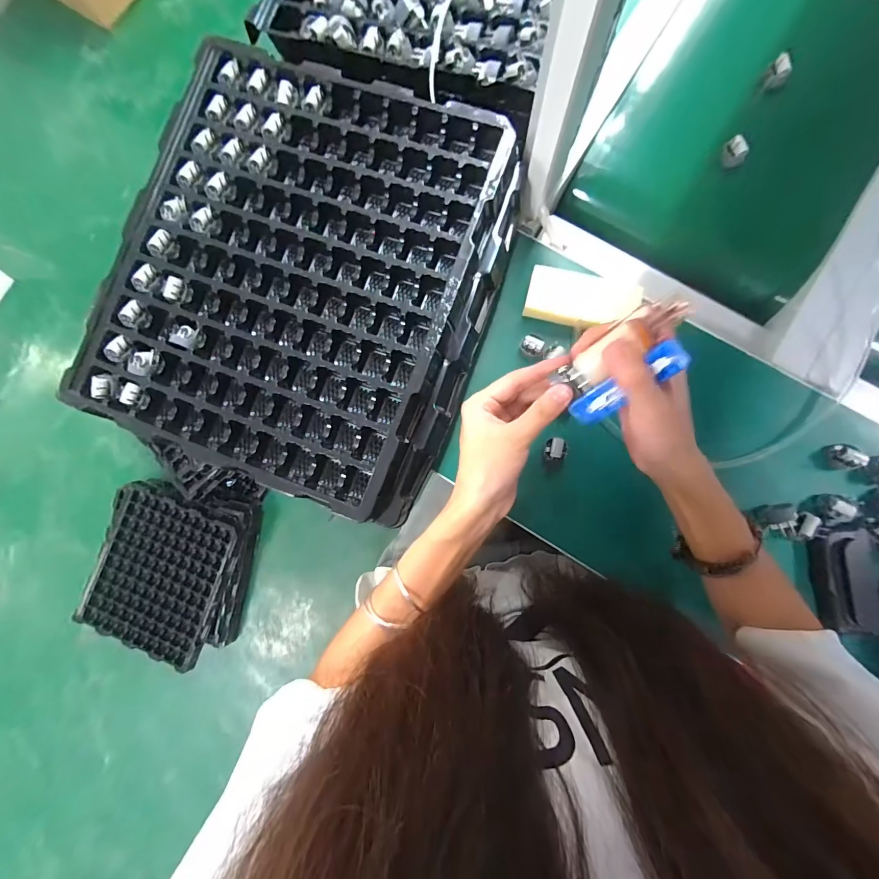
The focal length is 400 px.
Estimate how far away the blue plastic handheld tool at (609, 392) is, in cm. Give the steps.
Opposite edges: (572, 417), (684, 348)
Real span across the view ≈ 9.0 cm
Span in pixels = √((684 − 572)² + (417 − 348)²) = 132 px
Distance from the camera = focal length × real span ÷ span in pixels = 400 × 9.0 ÷ 132 = 27.3 cm
